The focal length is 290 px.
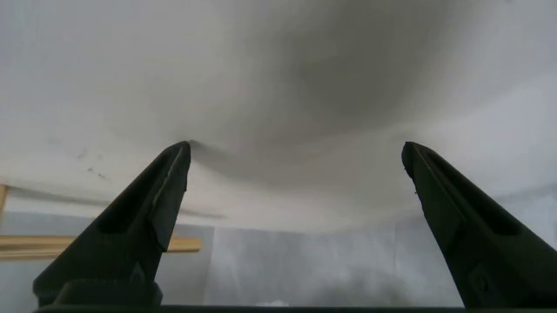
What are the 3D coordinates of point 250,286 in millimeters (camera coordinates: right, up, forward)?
(-87, -404, 888)

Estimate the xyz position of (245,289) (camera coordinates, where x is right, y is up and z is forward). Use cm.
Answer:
(-10.1, -41.8, 89.5)

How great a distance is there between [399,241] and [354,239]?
111 mm

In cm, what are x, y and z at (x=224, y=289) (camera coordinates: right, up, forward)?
(-17.4, -43.3, 93.4)

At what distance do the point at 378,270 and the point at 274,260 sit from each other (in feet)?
1.01

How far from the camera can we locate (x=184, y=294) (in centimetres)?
88.1

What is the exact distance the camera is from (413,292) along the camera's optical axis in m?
0.65

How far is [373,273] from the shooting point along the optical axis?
71.0 cm

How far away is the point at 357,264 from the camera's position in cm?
73.6

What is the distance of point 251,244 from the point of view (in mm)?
915

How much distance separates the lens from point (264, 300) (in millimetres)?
855

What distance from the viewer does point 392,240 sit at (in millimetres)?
702

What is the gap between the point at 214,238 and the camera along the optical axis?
98.2 cm

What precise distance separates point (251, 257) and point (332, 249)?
0.28m

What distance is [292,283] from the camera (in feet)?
2.68
